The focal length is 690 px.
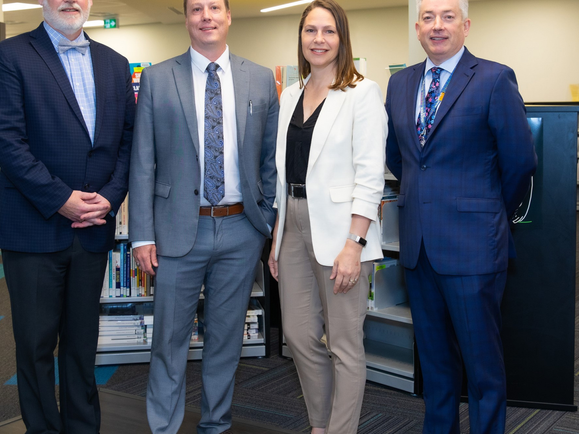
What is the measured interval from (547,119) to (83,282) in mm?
2047

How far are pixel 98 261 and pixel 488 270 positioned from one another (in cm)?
137

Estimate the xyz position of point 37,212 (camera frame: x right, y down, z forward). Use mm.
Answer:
(-868, -17, 2343)

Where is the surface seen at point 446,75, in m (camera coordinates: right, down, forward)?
(0.53, -0.48, 2.36)

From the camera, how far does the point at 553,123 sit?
303 cm

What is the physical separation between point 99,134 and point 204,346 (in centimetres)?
86

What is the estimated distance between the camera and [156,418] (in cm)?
244

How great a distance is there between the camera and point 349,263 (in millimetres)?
2273

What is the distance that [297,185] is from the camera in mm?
2380

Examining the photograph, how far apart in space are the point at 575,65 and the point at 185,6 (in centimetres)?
1147

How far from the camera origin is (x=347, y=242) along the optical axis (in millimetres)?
2289

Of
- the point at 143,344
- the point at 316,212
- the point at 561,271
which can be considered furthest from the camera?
the point at 143,344

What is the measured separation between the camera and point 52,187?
2.29 meters

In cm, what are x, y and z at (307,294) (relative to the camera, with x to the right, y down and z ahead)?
(6, 28, 245)

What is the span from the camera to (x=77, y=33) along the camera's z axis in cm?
244

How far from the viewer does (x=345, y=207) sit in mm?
2301

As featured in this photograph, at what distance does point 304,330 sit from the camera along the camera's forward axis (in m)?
2.45

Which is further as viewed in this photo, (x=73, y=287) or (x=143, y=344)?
(x=143, y=344)

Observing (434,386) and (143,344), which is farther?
(143,344)

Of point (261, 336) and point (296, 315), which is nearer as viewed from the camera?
point (296, 315)

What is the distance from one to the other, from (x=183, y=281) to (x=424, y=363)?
91 centimetres

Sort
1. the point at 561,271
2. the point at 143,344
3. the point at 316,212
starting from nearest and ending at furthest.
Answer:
the point at 316,212, the point at 561,271, the point at 143,344

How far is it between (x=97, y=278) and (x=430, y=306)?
1.21 m
